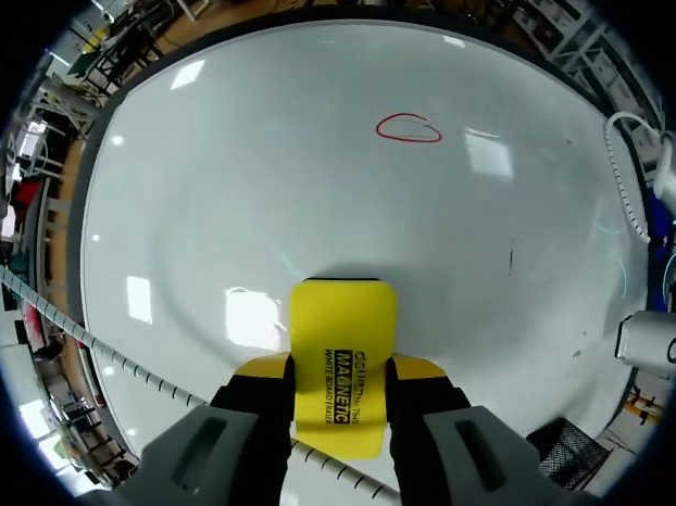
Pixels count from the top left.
**Do you think the yellow eraser at pixel column 342, row 318 or the spot at column 413, row 220 is closer to the camera?
1. the spot at column 413, row 220
2. the yellow eraser at pixel column 342, row 318**
2. the yellow eraser at pixel column 342, row 318

**depth from camera for the spot at column 228, row 308
1. 13.1 cm
2. 4.1 cm
3. 2.3 cm
4. 7.3 cm**
1. 13.1 cm

**What's the camera depth reading for the spot at column 358, row 400?
1. 38.9 cm
2. 81.7 cm
3. 18.5 cm
4. 8.8 cm**
4. 8.8 cm

**Is the spot at column 391, row 305 more remote from the camera than the spot at column 492, row 201?
1. No
2. Yes**
1. No

**Give me the depth of the spot at column 225, row 180.
1. 21.1 cm
2. 13.6 cm**
2. 13.6 cm

**What's the depth to the spot at column 345, row 146?
1. 7.7 cm
2. 13.1 cm**
2. 13.1 cm

**Give the 3D distance separating the yellow eraser at pixel column 342, row 318 and the spot at column 225, row 180.
1. 19.9 cm
2. 11.7 cm**
2. 11.7 cm

